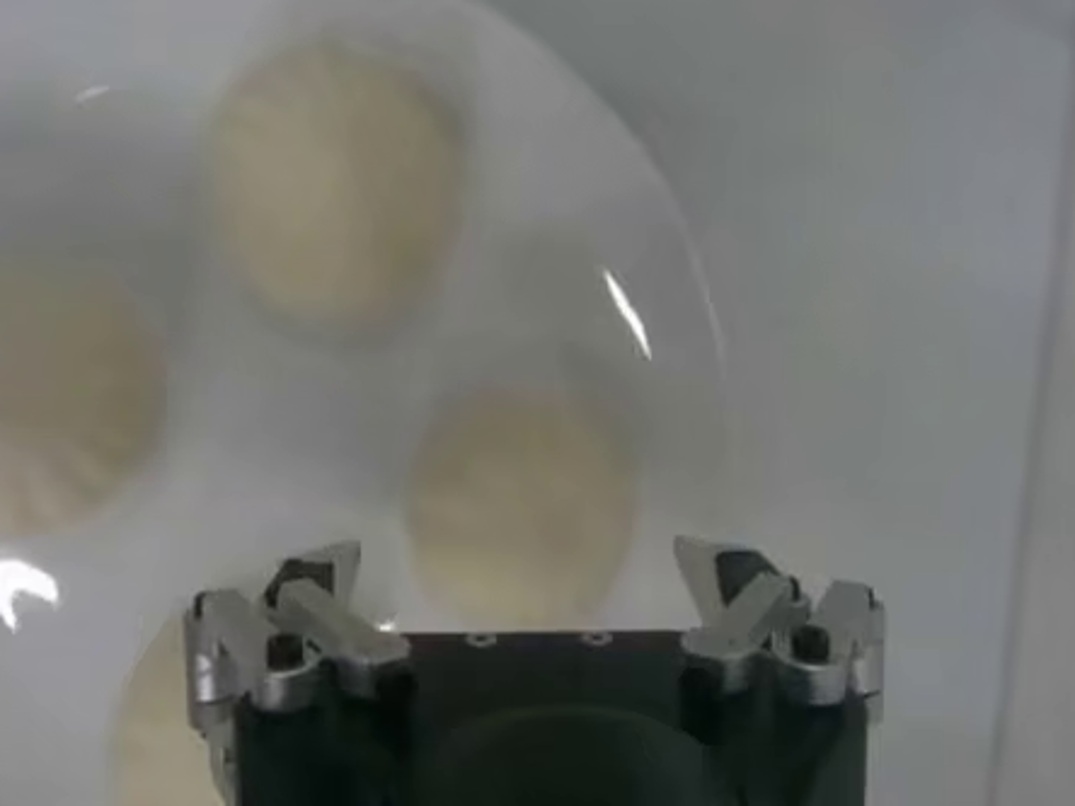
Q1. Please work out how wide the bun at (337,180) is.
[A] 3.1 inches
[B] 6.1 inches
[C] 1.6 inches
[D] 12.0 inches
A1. A

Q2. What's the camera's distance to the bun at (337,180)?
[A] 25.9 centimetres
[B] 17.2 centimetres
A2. A

